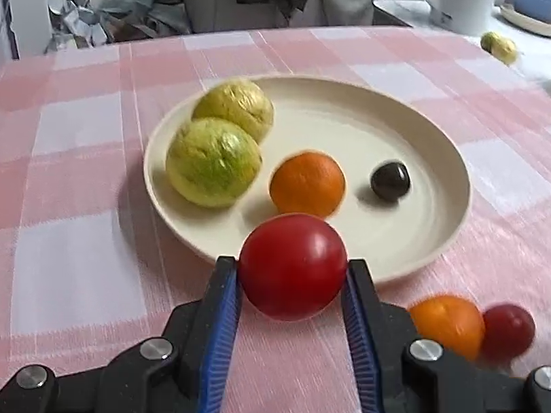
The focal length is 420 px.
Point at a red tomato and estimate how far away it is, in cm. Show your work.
Location: (293, 261)
Edges: (244, 291), (342, 241)
Apparent size = sqrt((342 - 244)**2 + (291 - 241)**2) = 110 px
Physical size ~ 3.1 cm
Distance = focal length * physical size / apparent size = 420 * 3.1 / 110 = 11.8 cm
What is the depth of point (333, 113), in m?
0.325
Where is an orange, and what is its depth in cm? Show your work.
Location: (308, 181)
Edges: (271, 179), (345, 187)
Apparent size = sqrt((345 - 271)**2 + (187 - 179)**2) = 74 px
Physical size ~ 4.0 cm
Distance = focal length * physical size / apparent size = 420 * 4.0 / 74 = 22.7 cm
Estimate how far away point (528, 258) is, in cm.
22.6
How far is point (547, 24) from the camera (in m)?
0.959
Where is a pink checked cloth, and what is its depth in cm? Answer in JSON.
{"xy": [5, 240], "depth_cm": 20.2}
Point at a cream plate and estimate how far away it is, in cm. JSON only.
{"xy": [361, 126], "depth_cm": 31.6}
